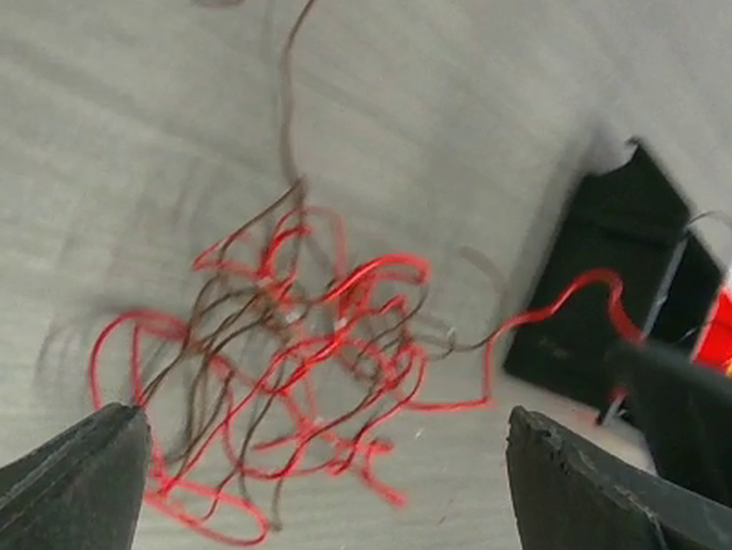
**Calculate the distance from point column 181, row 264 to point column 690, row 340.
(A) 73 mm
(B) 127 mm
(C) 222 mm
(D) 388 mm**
(D)

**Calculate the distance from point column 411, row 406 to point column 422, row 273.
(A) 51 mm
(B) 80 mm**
(B)

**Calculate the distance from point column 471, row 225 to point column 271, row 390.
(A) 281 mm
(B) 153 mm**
(B)

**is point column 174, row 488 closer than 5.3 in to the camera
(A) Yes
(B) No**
(B)

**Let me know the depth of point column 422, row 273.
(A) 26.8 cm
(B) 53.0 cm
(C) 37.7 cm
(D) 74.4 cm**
(C)

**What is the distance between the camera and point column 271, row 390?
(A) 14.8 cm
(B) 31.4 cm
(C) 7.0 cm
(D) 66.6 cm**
(B)

